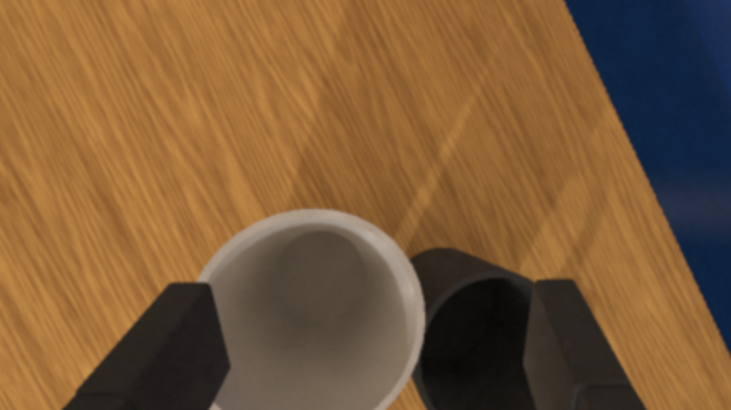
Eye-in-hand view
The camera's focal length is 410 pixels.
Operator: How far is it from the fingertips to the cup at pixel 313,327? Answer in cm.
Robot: About 15.5 centimetres.
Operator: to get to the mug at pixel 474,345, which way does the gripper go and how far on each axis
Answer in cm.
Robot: Right 4.4 centimetres, then down 13.3 centimetres, then forward 12.0 centimetres.
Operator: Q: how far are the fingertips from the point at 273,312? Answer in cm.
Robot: About 14.9 centimetres.
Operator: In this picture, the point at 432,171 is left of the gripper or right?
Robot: Right.
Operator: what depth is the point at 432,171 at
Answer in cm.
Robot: About 26.7 centimetres.
